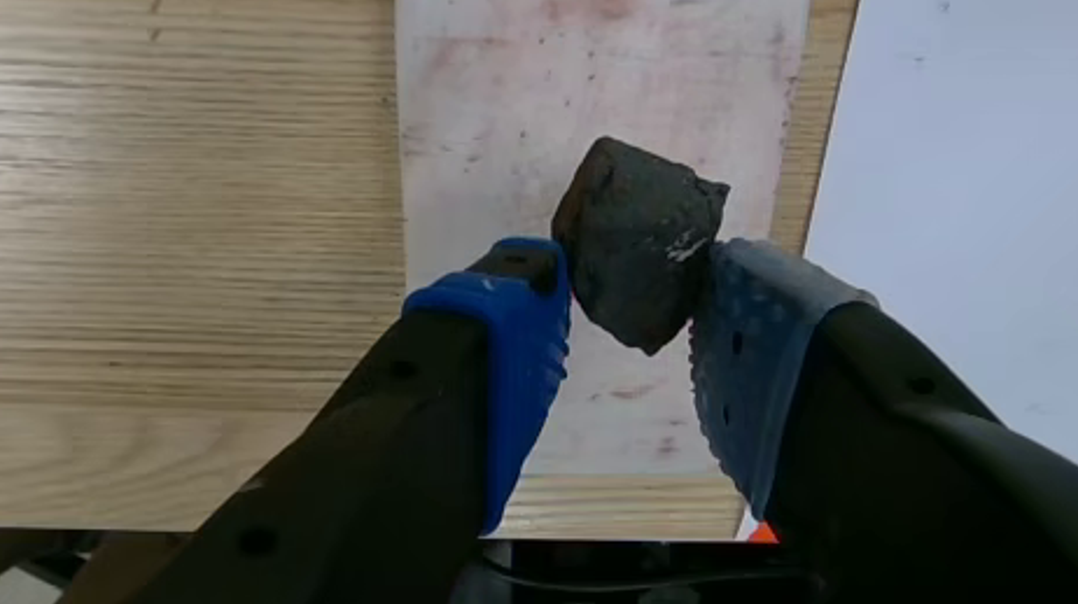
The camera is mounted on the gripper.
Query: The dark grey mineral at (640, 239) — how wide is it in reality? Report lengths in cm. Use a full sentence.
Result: The width of the dark grey mineral at (640, 239) is 2.5 centimetres.
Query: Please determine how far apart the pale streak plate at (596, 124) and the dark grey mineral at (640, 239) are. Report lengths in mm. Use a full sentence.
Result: The straight-line distance between the pale streak plate at (596, 124) and the dark grey mineral at (640, 239) is 21 millimetres.
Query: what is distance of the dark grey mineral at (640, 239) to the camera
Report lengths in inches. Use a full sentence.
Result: Seen from the camera, the dark grey mineral at (640, 239) lies at a depth of 5.2 inches.
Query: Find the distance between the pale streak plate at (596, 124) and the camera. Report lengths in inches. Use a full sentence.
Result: The estimated depth of the pale streak plate at (596, 124) from the camera is 5.6 inches.
